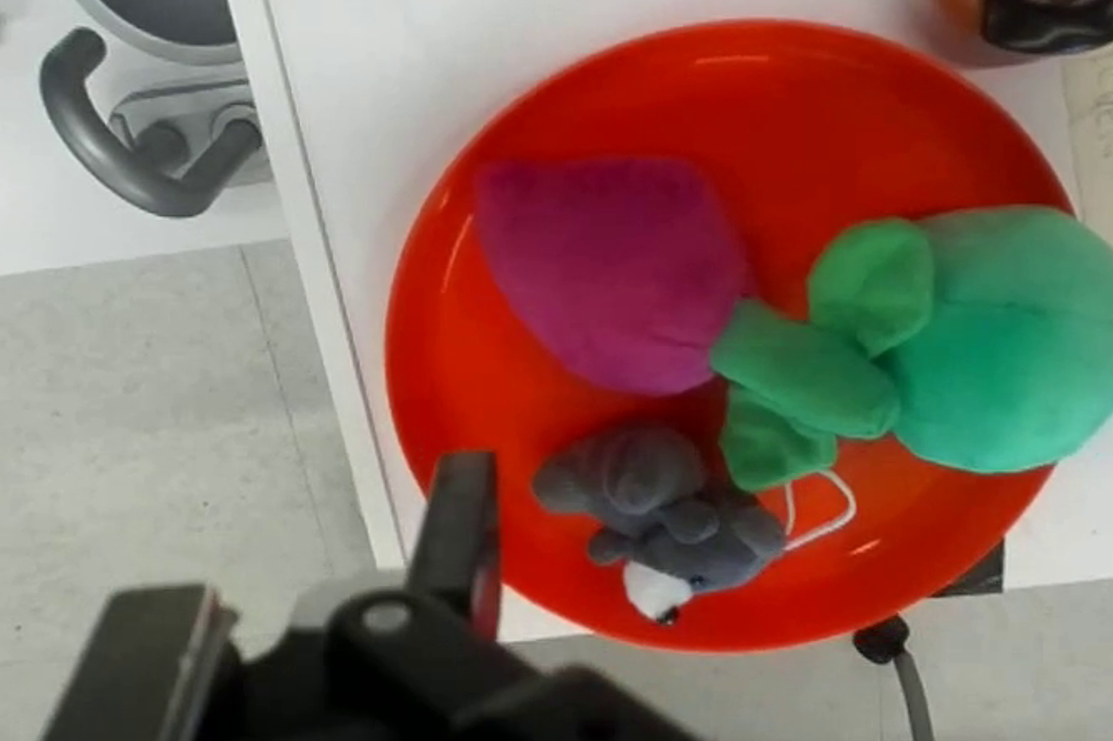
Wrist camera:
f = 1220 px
The magenta plush is roughly 6.1 centimeters across.
